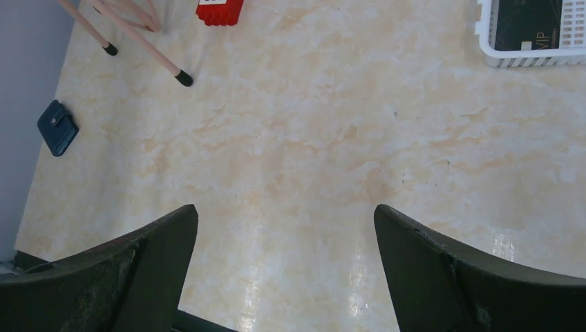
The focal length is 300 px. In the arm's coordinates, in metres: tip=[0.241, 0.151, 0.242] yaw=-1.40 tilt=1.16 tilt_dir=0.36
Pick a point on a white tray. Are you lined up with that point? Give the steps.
White tray: at (488, 52)
Where the gripper would land if it went straight down: (363, 230)
Offset right in the picture ≈ 0.145 m
Offset up in the picture ≈ 0.175 m
Picture right, in the arm's axes = (cos(yaw), sin(yaw)) = (cos(-1.40), sin(-1.40)) = (0.170, -0.985)
Picture up, in the arm's axes = (-sin(yaw), cos(yaw)) = (0.985, 0.170)
Move = offset right × picture right + offset up × picture up = 0.145 × (0.170, -0.985) + 0.175 × (0.985, 0.170) = (0.197, -0.113) m
Target = tip + move = (0.241, 0.151) + (0.197, -0.113) = (0.438, 0.038) m
Distance to move = √(0.197² + (-0.113)²) = 0.227 m
Lined up (within 0.02 m)? 0.227 ≥ 0.02, so no
